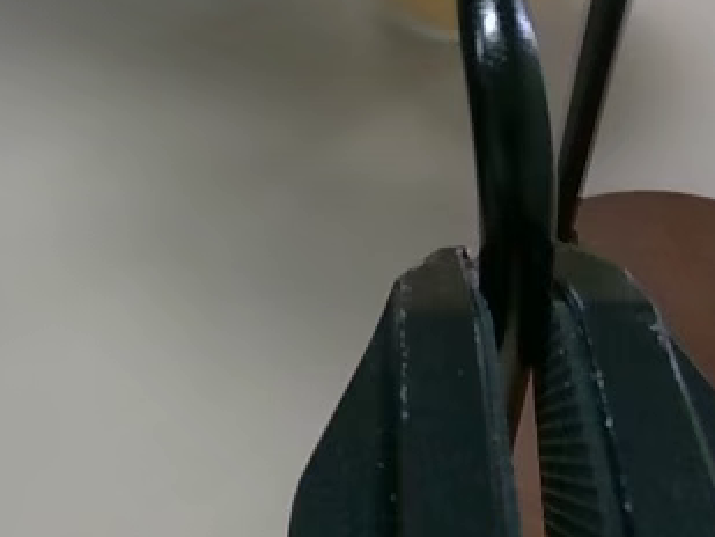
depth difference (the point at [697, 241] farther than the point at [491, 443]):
0.130m.
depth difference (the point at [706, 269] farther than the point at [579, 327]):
0.117m.
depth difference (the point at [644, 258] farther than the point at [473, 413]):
0.126m.
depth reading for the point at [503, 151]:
0.079m.
